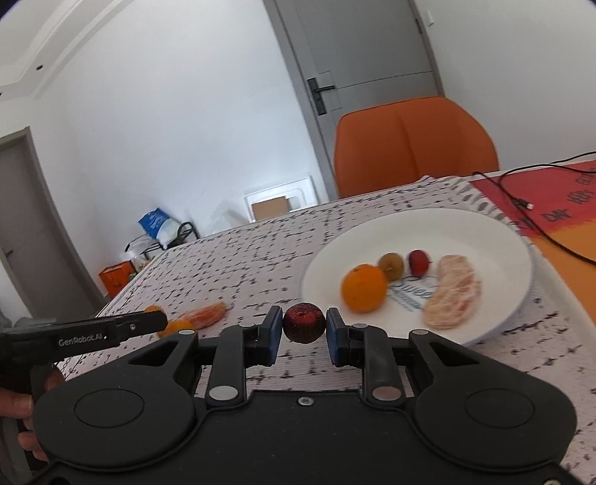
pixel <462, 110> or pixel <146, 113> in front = pixel <462, 110>
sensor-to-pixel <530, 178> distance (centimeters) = 37
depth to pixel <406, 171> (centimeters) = 71
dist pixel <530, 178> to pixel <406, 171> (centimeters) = 38
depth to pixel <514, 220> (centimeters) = 29
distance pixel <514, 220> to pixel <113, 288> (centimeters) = 283
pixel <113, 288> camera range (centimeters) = 215
